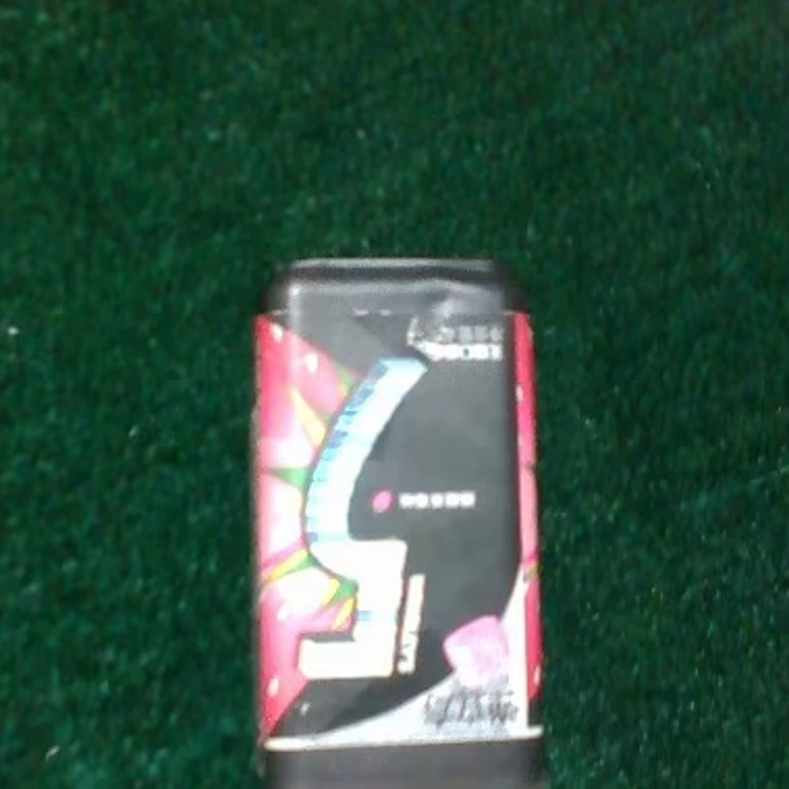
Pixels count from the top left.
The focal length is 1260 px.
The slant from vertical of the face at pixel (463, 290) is 77 degrees.
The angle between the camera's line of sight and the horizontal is 78 degrees.
